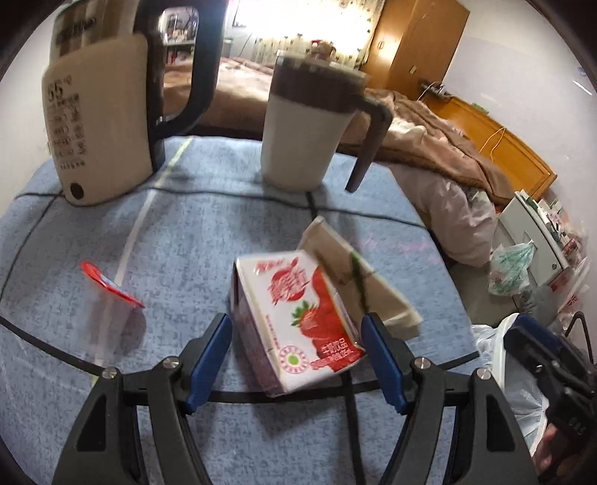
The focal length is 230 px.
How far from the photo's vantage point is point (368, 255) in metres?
0.197

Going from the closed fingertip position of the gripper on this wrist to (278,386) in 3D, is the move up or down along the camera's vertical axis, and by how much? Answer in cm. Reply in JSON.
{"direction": "down", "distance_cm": 2.1}

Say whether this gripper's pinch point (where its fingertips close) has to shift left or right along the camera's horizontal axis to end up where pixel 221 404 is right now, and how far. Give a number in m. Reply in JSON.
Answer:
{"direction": "left", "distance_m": 0.040}

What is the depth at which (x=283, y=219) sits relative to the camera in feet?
0.655

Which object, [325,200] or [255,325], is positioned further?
[325,200]

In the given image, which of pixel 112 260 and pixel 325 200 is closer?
pixel 112 260

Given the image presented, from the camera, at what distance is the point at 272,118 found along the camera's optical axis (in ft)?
0.601

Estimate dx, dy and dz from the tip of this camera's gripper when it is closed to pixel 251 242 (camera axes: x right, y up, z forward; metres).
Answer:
(-0.033, 0.046, 0.045)

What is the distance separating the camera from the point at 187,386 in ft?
0.211

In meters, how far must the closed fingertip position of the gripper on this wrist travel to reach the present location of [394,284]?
0.102

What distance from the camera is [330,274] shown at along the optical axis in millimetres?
129

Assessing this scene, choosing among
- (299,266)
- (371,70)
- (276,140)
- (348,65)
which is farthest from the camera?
(348,65)

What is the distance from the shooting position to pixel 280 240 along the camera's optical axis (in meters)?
0.184

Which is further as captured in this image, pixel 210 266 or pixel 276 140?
pixel 276 140

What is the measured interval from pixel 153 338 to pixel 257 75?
1.361 metres

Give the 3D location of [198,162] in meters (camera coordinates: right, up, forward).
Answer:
(-0.108, 0.106, 0.225)

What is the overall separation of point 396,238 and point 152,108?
282 mm

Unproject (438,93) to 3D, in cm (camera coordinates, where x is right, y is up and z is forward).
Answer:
(120.3, 136.7, 127.3)

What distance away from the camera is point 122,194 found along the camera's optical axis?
0.573 ft

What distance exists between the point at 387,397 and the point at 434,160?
75.7 cm

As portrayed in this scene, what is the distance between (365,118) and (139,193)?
613mm

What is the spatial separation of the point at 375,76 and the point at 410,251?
2.318 meters

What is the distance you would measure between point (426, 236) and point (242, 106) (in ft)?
1.627

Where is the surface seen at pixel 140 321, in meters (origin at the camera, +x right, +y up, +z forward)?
(-0.096, -0.040, 0.115)

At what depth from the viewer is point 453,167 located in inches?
26.20

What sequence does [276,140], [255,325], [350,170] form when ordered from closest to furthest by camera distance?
[255,325] < [276,140] < [350,170]

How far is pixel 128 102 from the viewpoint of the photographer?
12.4 centimetres
